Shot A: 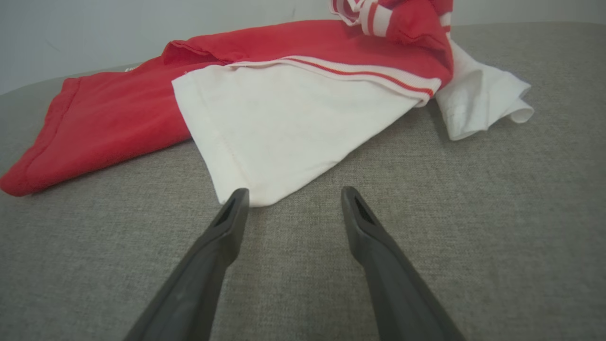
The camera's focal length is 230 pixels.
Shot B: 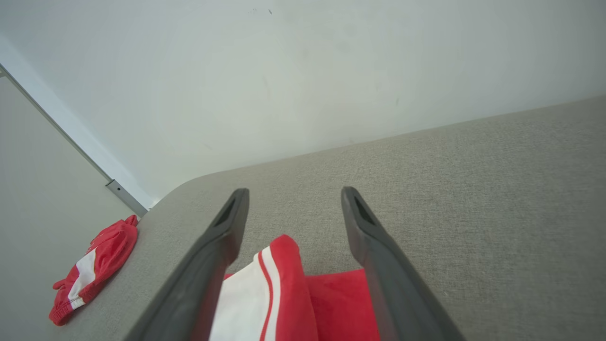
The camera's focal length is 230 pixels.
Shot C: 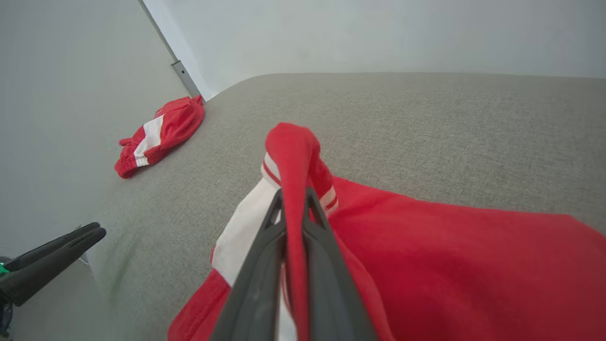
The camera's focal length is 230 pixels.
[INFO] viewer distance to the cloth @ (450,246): 5.3 inches.
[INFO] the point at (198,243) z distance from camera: 8.4 inches.
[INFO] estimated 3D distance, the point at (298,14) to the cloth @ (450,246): 23.5 inches.
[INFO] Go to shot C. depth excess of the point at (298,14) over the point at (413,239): 16.0 inches.
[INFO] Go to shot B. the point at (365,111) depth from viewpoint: 20.0 inches.
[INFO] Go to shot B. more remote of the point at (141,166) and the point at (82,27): The point at (141,166).
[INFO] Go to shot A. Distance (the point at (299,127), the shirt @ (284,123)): 0.4 inches.
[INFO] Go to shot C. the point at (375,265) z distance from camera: 5.6 inches.
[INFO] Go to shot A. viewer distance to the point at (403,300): 2.4 inches.
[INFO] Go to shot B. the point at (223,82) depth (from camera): 22.9 inches.
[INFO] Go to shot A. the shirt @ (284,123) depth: 5.6 inches.
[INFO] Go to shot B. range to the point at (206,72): 22.9 inches.
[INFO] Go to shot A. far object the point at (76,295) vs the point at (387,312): The point at (76,295).
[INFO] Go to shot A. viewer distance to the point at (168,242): 4.6 inches.
